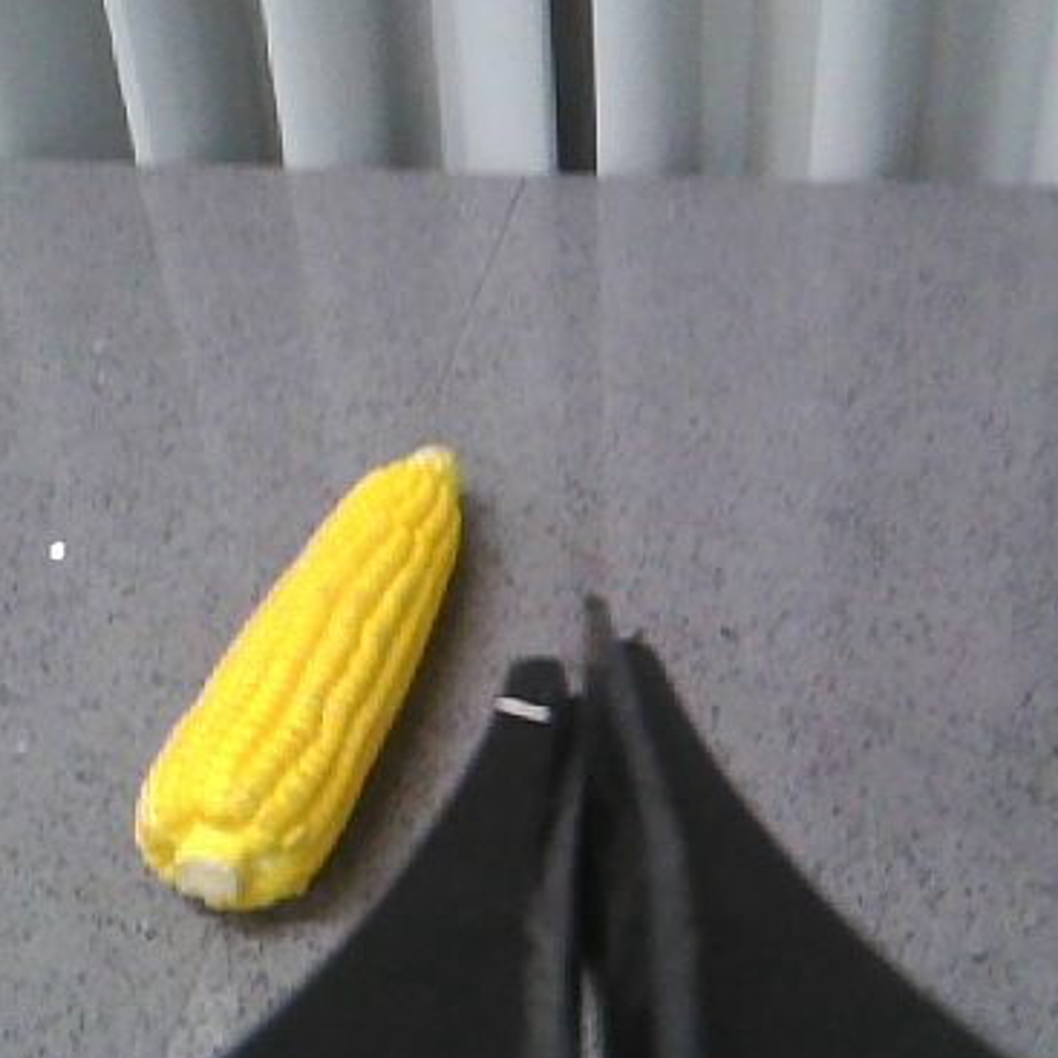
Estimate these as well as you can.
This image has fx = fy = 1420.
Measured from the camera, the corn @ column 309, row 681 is 36.9 cm away.
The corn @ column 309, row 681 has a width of 5.0 cm.
